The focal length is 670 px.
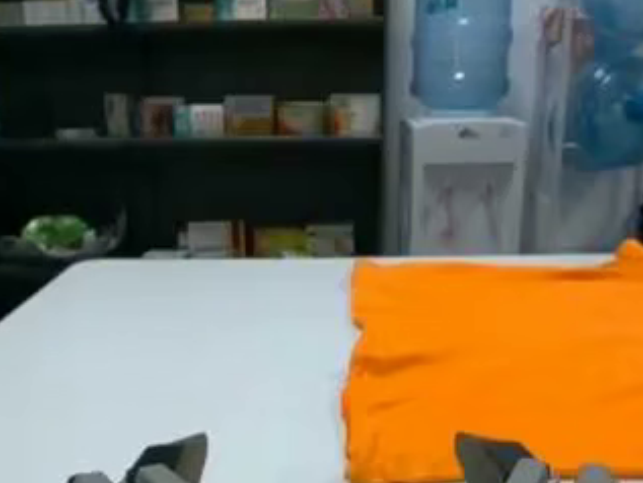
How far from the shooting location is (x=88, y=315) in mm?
661

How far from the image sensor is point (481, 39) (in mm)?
1745

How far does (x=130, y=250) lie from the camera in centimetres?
214.7

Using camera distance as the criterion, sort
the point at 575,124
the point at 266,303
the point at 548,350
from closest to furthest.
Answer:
1. the point at 548,350
2. the point at 266,303
3. the point at 575,124

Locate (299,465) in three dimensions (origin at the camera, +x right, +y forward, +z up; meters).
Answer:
(-0.014, 0.401, -0.137)

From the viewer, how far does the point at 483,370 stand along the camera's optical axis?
52.0cm

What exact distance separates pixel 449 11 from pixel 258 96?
583 mm

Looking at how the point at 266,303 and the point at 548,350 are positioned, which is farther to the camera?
the point at 266,303

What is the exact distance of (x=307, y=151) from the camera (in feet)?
6.872

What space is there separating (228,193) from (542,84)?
1.000m

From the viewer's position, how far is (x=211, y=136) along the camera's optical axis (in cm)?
195.3

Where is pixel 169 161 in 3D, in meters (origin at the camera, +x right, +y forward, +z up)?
(-0.478, 2.116, 0.248)

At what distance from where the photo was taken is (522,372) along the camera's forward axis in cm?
51.5

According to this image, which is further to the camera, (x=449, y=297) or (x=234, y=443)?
(x=449, y=297)

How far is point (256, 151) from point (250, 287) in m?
1.406

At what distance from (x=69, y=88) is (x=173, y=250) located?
60.7 centimetres

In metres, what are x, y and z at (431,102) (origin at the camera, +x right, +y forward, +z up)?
(0.290, 1.819, 0.365)

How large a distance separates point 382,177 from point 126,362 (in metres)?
1.547

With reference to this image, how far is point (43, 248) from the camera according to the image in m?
1.931

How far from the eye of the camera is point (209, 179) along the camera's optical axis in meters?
2.126

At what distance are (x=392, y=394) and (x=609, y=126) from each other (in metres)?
1.418

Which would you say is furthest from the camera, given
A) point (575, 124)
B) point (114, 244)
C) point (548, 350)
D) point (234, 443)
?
point (114, 244)

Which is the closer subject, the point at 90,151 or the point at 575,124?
the point at 575,124
